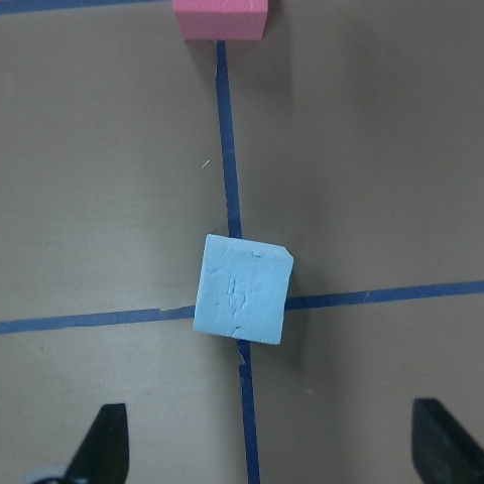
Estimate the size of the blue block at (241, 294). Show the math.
Physical size ≈ 6.3 cm
Edge pixels: (235, 338), (250, 241)
Size in pixels = sqrt((250 - 235)^2 + (338 - 241)^2) = 98 px
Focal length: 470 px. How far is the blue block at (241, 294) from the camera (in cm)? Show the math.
Distance = focal length * physical size / size in pixels = 470 * 6.3 / 98 = 30.2 cm
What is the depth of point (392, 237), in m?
0.348
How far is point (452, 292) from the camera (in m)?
0.353
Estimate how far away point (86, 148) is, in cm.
34.3
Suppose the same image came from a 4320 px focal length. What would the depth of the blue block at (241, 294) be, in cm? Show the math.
Distance = focal length * physical size / size in pixels = 4320 * 6.3 / 98 = 277.7 cm
